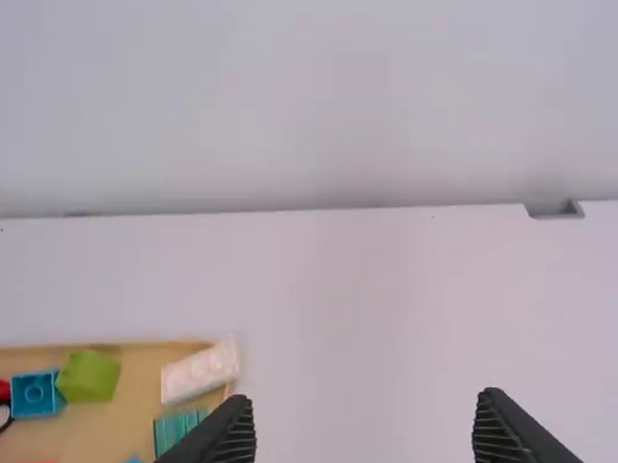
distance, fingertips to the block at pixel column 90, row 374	35 cm
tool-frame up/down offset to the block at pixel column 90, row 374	down: 18 cm
